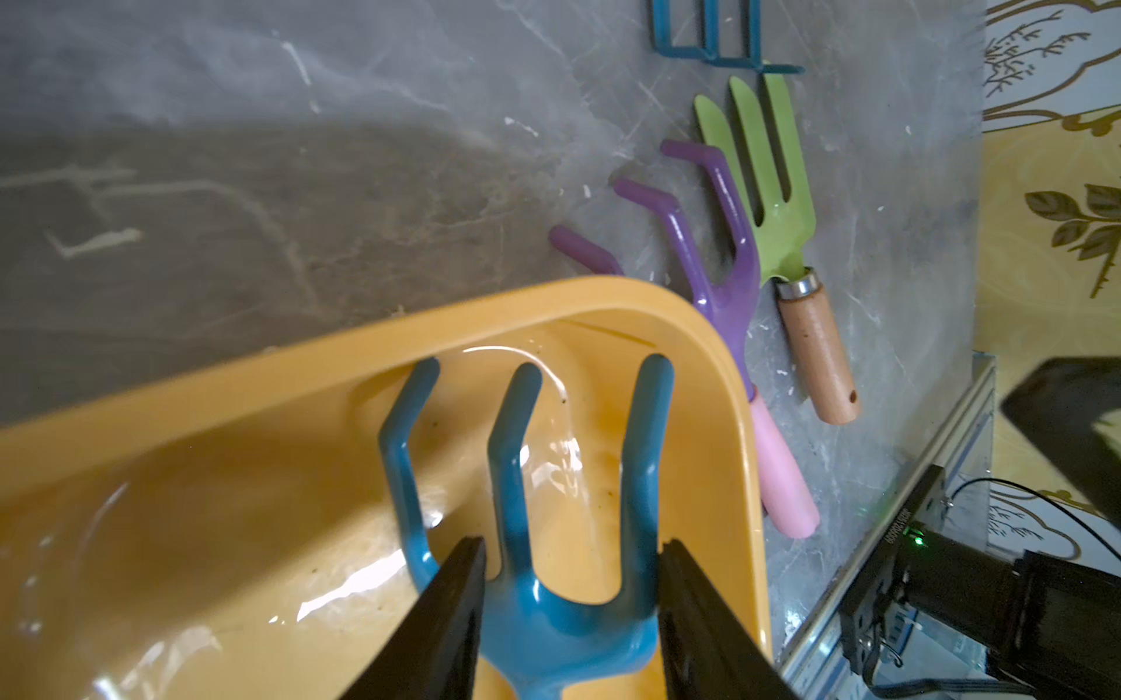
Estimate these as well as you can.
how long the handle seen at (803,300) is?
8.8 cm
I'm wondering how far the handle seen at (803,300) is from the green trowel seen at (788,224).
3.9 cm
Please tell me the depth of the handle seen at (803,300) as seen from the camera.
20.8 cm
